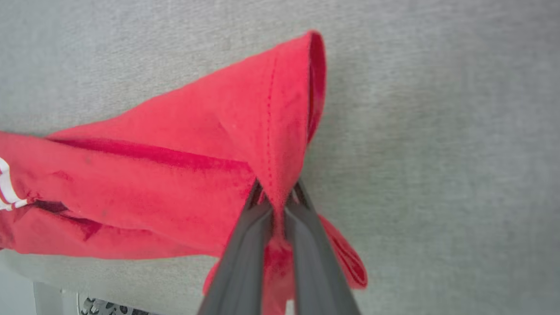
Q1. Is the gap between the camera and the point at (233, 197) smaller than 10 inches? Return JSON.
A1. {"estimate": true}

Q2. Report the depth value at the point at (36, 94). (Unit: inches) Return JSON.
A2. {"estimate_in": 8.8}

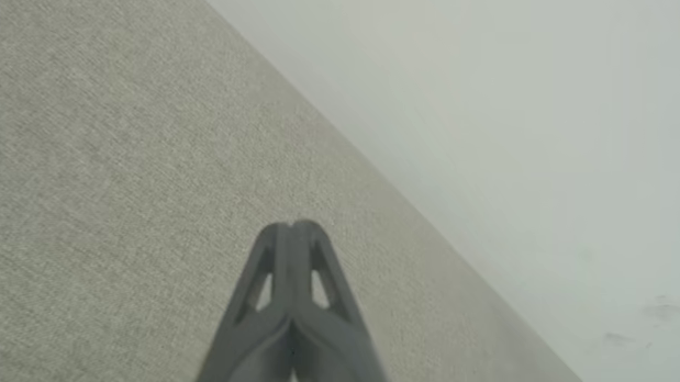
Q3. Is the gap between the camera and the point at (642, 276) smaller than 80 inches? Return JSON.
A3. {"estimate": true}

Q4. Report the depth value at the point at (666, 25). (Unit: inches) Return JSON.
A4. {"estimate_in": 23.1}

